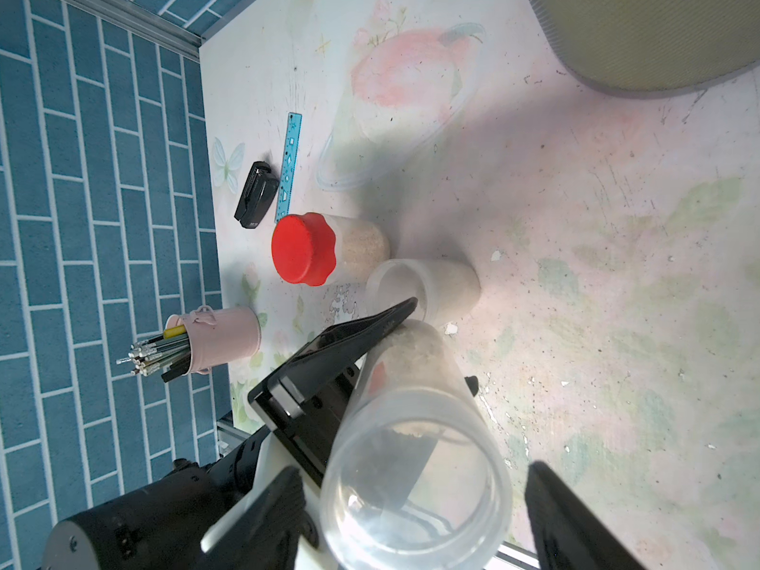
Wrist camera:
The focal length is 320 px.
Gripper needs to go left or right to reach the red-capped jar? Left for the red-capped jar.
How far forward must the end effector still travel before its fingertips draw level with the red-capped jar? 245 millimeters in the pointing direction.
